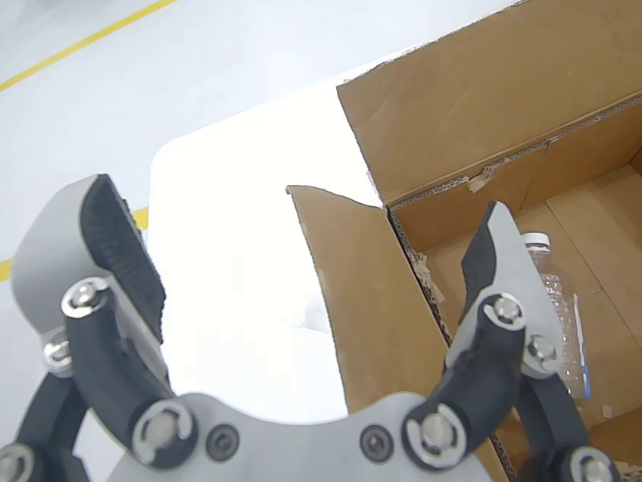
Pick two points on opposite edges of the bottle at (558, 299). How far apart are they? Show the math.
Actual size ~ 16.0 cm
Opposite edges: (540, 232), (585, 398)
Size in the image = sqrt((585 - 540)**2 + (398 - 232)**2) = 172 px
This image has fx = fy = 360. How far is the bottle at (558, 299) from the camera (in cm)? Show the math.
Depth = focal length * actual size / size in the image = 360 * 16.0 / 172 = 33.5 cm
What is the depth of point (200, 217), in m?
0.584
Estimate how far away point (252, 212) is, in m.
0.558
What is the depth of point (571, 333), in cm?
33.2
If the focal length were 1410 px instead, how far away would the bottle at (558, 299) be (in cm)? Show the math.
Depth = focal length * actual size / size in the image = 1410 * 16.0 / 172 = 131.2 cm
